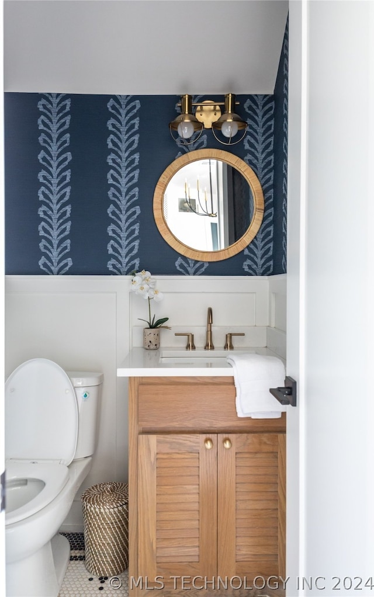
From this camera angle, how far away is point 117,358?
251 cm

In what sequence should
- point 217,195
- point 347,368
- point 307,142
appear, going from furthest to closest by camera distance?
point 217,195 → point 307,142 → point 347,368

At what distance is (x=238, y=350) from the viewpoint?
2.48 meters

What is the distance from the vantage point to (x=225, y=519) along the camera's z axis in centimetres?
185

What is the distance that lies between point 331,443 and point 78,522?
6.49 feet

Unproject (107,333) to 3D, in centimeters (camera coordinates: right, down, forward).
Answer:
(-41, 18, 251)

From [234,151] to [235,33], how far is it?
542 mm

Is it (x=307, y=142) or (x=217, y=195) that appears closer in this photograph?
(x=307, y=142)

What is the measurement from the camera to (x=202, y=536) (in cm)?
185

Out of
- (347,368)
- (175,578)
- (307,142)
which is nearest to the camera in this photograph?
(347,368)

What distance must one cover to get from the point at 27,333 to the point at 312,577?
74.5 inches

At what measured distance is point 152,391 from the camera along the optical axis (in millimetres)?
1860

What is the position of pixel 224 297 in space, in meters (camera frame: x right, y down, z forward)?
(0.19, -0.01, 2.53)

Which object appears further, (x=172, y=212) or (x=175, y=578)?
(x=172, y=212)

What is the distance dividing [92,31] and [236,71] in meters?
0.70

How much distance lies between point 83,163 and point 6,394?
1.22m

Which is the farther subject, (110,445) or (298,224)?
(110,445)

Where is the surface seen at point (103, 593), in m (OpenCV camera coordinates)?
(-0.34, 1.20, 1.99)

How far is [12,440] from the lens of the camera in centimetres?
216

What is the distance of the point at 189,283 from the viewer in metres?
2.52

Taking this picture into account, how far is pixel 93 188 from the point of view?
2.53 metres

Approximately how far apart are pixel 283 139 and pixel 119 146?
0.85m

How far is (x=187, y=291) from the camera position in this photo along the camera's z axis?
2.52 metres
